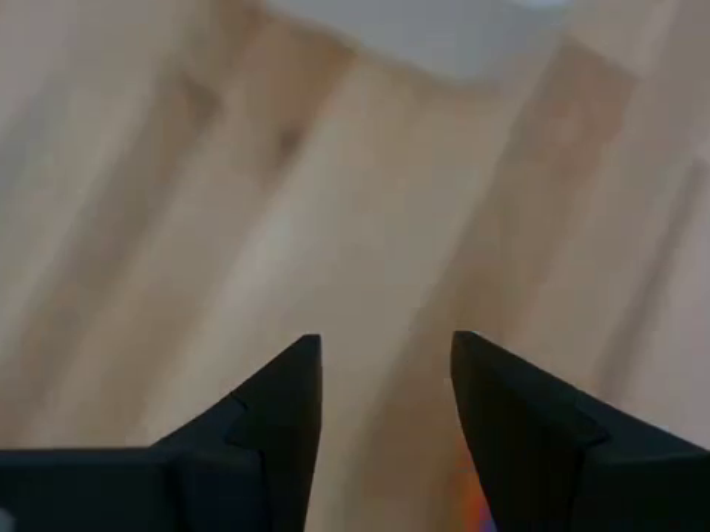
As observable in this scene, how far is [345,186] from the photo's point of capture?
24.5 cm

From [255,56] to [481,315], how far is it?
0.580ft

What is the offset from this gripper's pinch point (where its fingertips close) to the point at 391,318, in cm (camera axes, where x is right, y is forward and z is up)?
(1.1, 13.2, -0.6)

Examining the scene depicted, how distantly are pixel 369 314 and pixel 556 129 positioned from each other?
143 millimetres

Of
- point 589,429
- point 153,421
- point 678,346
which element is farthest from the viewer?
point 678,346

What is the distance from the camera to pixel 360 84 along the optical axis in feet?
0.823

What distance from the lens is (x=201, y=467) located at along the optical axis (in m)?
0.039

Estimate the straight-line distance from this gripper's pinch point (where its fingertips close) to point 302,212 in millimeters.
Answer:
144

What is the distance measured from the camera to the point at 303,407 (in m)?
0.080

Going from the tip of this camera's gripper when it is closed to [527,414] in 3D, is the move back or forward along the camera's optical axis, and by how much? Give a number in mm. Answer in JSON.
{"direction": "back", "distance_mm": 38}

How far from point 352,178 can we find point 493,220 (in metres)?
0.077

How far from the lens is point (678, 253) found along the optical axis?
0.262 meters

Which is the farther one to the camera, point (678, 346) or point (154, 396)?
point (678, 346)

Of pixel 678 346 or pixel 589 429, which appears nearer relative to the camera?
pixel 589 429

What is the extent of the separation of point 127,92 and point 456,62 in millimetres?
170

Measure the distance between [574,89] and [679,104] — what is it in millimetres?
61

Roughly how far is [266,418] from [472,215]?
0.674 feet

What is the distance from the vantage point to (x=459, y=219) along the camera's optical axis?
0.821ft

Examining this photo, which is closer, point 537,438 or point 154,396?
point 537,438

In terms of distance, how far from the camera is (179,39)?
0.242 metres

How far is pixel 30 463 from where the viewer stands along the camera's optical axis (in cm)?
3.4

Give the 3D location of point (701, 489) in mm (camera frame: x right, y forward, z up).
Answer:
(30, 42, -20)

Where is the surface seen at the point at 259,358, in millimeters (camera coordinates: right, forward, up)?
(-47, 233, -45)

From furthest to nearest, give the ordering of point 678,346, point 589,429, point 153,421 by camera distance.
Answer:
point 678,346 → point 153,421 → point 589,429

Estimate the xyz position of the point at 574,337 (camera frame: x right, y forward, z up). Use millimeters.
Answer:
(114, 251, -37)

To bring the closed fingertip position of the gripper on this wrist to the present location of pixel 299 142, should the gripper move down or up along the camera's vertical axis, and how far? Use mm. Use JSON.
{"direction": "up", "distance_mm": 83}

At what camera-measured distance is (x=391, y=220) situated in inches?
9.69
